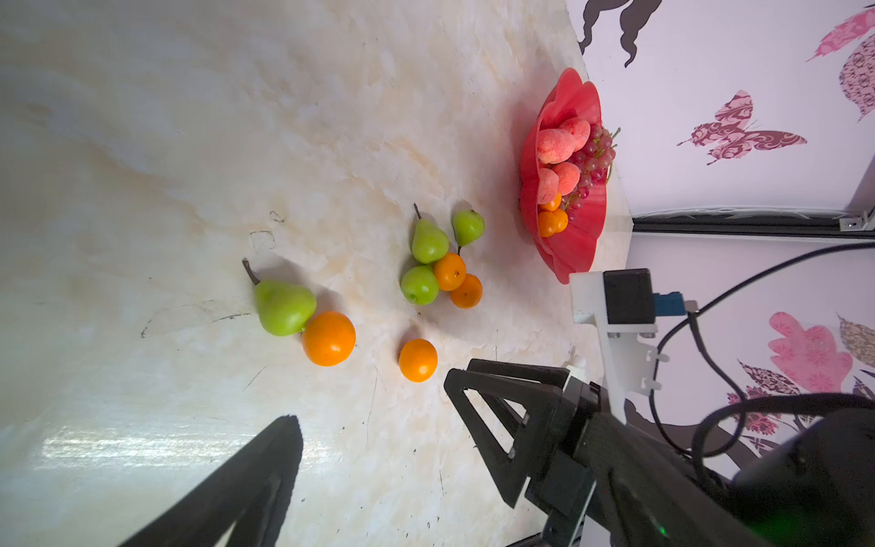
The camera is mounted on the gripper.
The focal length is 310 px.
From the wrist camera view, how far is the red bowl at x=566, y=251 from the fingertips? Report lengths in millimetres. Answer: 410 millimetres
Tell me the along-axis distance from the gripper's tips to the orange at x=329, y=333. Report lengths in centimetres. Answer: 9.0 centimetres
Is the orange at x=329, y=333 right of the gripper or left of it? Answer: Left
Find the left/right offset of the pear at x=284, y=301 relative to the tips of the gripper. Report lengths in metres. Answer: Left 0.087 metres
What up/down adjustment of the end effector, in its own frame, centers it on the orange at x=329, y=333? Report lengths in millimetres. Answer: Down 35 millimetres
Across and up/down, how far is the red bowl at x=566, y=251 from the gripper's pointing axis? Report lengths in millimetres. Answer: Right 191 millimetres / down 104 millimetres
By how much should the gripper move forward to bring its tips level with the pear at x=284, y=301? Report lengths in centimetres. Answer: 8.4 centimetres
